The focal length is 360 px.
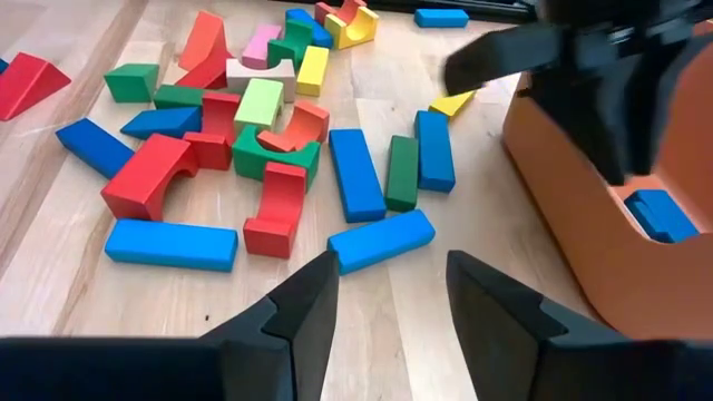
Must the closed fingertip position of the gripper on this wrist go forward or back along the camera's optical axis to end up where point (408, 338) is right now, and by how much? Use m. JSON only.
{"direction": "forward", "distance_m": 0.108}

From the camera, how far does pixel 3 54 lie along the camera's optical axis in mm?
330

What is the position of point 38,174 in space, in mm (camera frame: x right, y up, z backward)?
(-228, 20, -254)

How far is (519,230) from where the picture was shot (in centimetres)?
28.4

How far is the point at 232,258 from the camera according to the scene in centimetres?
22.6

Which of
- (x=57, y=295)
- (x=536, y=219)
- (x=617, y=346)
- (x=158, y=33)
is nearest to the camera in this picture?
(x=617, y=346)

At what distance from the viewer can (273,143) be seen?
26.6 cm

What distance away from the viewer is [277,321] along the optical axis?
6.4 centimetres

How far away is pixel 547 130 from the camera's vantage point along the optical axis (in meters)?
0.27

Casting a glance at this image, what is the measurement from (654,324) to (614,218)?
6.2 cm

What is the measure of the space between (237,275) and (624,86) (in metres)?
0.24

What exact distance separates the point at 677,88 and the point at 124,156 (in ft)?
1.60

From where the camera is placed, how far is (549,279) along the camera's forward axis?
258mm

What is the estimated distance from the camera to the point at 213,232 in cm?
22.8

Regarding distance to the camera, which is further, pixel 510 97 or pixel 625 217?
pixel 510 97

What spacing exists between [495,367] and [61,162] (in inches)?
12.50

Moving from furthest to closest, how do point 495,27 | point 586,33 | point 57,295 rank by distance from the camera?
point 495,27 → point 57,295 → point 586,33

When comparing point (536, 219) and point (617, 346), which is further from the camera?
point (536, 219)

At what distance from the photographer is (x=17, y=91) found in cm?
28.6

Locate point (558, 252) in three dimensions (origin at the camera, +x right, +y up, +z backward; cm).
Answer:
(15.3, -3.8, -27.5)

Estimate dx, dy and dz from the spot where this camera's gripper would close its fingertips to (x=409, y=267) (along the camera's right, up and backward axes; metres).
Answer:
(0.024, -0.027, -0.139)

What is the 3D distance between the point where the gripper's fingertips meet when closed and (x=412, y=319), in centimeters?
13.0

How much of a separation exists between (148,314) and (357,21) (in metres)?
0.38

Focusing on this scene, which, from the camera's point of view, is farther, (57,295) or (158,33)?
(158,33)

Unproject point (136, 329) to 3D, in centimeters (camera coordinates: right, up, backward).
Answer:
(-12.4, -7.0, -19.9)

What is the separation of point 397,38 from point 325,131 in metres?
0.22

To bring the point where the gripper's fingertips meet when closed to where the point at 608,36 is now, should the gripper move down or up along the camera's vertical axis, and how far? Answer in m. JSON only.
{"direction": "up", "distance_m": 0.098}
